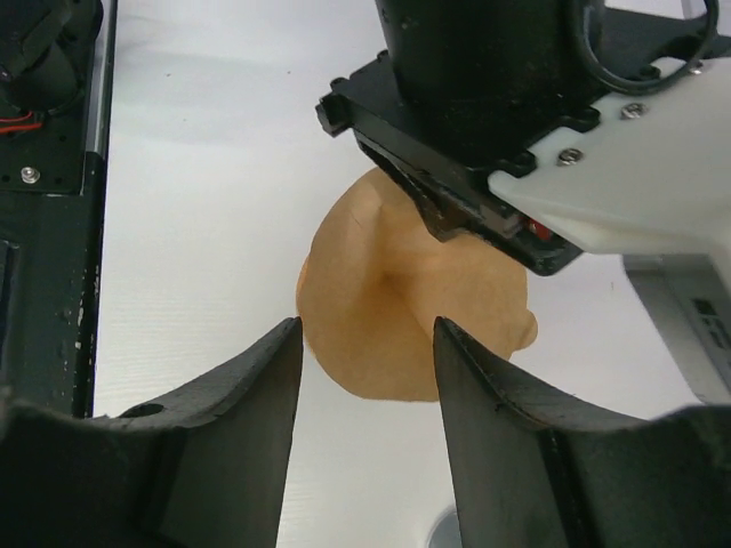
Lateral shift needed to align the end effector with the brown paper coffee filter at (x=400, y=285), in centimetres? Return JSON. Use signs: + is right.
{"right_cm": 1.8}

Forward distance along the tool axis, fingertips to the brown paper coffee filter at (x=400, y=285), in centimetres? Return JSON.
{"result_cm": 7.1}

